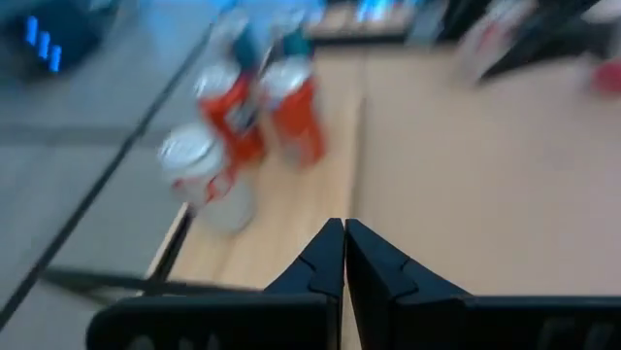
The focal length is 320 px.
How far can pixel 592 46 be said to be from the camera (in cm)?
31.7

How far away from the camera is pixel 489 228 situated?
36.7 cm

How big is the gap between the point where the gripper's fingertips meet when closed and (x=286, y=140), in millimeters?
269

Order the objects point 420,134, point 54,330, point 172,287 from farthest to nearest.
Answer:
point 54,330 → point 420,134 → point 172,287

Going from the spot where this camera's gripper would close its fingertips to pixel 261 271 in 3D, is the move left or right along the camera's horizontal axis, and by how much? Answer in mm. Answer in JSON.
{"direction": "left", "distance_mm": 65}

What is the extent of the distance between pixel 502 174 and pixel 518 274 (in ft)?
0.427

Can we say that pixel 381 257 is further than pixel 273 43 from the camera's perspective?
No

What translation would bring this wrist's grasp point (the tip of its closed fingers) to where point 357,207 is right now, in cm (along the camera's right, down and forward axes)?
(4.7, 1.9, 30.2)

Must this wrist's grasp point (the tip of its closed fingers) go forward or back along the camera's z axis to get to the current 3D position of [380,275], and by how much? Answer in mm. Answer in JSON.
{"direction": "back", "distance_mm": 43}

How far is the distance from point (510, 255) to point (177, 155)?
365 millimetres

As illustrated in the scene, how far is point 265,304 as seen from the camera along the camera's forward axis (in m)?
0.035

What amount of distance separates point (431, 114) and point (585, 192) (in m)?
0.217

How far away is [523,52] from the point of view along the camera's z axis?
0.370 meters

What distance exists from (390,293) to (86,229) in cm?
178.5

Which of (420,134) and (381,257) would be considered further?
(420,134)

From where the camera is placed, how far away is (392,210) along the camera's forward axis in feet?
1.326

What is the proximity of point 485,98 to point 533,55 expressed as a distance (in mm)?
120

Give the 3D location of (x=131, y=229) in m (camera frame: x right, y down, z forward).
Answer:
(-0.823, 0.235, 1.414)

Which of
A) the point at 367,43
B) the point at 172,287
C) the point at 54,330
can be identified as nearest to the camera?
the point at 172,287

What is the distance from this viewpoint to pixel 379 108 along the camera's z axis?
520 millimetres

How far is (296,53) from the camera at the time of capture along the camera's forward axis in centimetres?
38.9

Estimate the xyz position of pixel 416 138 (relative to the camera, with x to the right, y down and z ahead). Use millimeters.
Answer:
(153, -58, 465)

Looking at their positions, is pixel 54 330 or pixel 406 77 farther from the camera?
pixel 54 330

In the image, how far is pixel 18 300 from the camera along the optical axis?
1.292 metres

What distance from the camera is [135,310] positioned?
3.5 centimetres

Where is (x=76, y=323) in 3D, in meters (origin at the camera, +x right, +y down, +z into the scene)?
(-0.909, 0.555, 1.193)

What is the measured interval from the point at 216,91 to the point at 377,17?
435 mm
